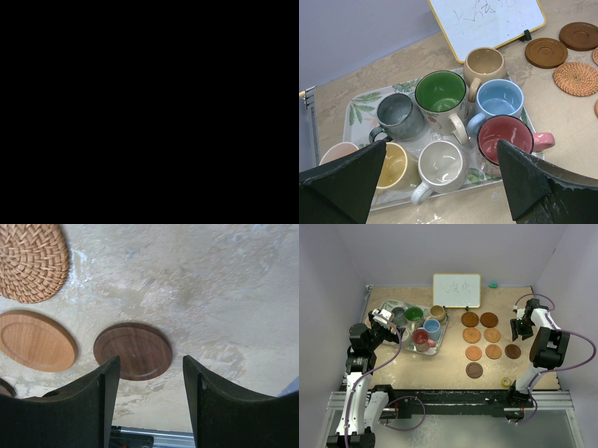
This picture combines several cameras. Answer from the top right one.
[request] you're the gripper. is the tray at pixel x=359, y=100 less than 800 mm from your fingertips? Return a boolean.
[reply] true
